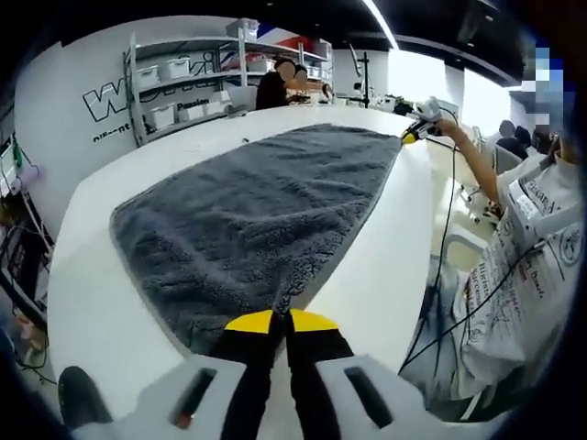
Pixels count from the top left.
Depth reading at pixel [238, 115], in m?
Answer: 1.011 m.
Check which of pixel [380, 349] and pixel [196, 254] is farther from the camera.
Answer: Pixel [196, 254].
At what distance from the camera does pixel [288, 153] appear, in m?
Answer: 0.365 m.
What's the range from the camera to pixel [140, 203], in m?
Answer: 0.234 m.
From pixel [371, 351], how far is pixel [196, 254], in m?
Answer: 0.163 m.
